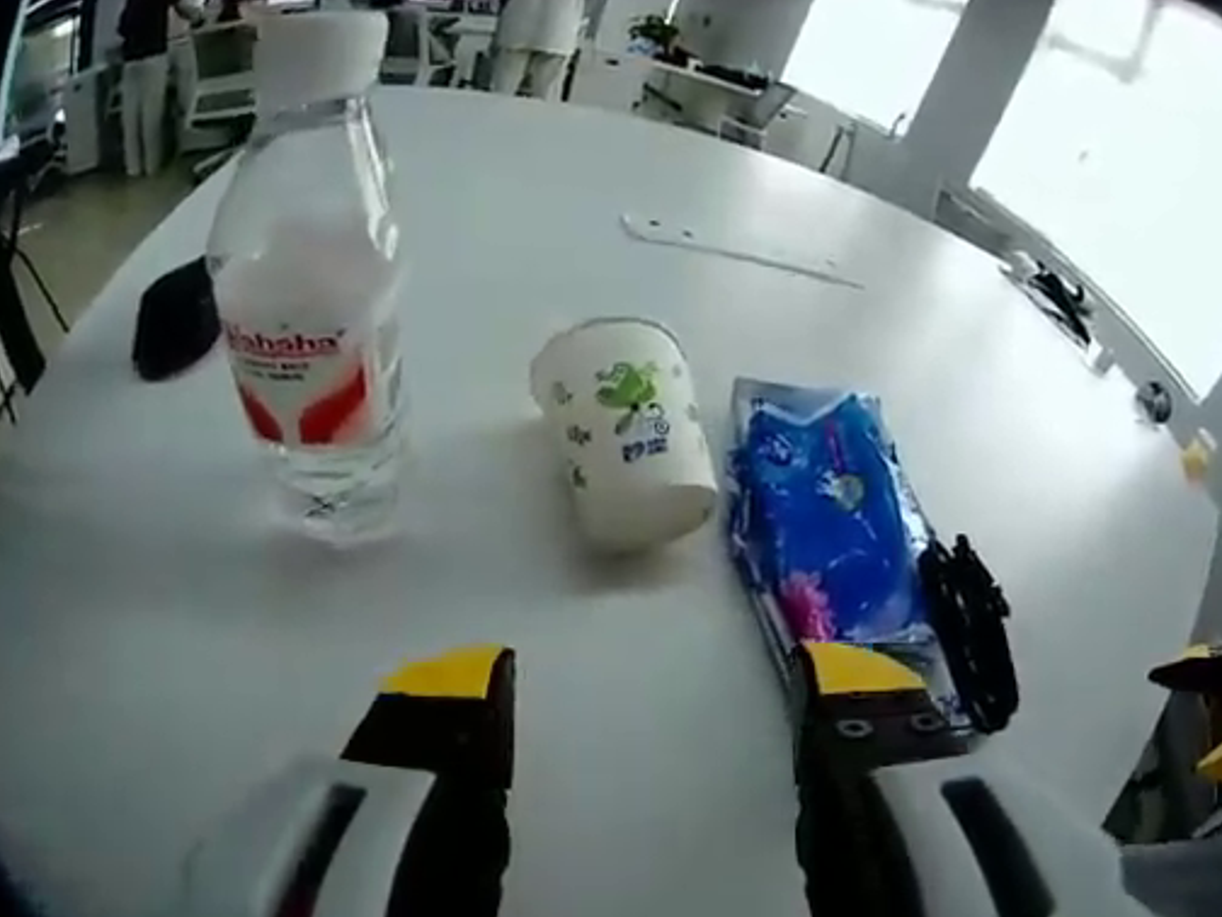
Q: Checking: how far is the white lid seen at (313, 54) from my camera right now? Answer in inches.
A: Its depth is about 2.6 in.
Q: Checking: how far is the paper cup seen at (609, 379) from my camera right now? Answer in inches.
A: Its depth is about 7.7 in.
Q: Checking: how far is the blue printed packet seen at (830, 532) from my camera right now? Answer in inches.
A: Its depth is about 8.9 in.
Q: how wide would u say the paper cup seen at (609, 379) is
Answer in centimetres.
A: That'd be about 5.6 cm.
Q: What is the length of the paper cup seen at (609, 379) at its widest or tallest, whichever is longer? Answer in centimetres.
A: Around 9.6 cm, longest side.
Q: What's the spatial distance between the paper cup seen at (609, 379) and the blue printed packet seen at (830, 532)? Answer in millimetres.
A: 123 mm
